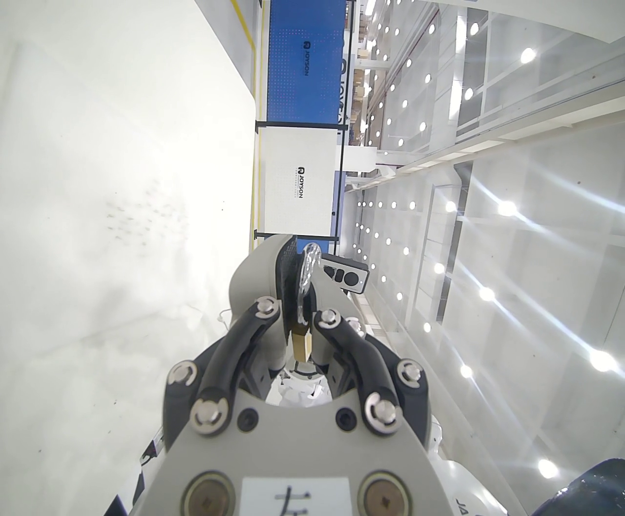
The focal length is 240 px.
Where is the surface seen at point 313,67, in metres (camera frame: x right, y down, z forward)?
(0.108, -2.111, 2.514)

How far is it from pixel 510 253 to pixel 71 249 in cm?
472.6

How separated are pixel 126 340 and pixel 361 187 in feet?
22.720

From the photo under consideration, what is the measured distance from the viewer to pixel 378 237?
22.562ft

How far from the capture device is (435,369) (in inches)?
187.73

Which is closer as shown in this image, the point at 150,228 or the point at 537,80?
the point at 150,228

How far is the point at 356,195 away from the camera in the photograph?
675.0 centimetres

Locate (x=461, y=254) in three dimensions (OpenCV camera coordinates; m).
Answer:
(2.961, -0.056, 4.302)

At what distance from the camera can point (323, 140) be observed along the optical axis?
8.929 feet

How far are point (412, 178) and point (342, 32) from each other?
3875mm

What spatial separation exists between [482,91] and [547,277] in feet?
10.028

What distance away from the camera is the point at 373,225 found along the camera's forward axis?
271.33 inches

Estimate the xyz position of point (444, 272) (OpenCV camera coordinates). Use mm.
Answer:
(2843, 295, 4655)

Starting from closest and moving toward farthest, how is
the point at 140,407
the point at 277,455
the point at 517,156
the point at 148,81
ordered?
the point at 277,455, the point at 148,81, the point at 140,407, the point at 517,156

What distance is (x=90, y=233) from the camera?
0.187 meters

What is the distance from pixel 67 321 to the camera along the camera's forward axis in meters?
0.174

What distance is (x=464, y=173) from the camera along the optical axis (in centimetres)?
421.5

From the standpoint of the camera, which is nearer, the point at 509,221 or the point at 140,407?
the point at 140,407

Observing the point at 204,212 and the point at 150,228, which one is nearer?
the point at 150,228

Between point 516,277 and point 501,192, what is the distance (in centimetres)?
136.6

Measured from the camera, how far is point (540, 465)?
9.360 feet

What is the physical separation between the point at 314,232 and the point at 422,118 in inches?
156.74

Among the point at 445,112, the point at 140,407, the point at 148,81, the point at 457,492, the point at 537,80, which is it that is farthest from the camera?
the point at 445,112
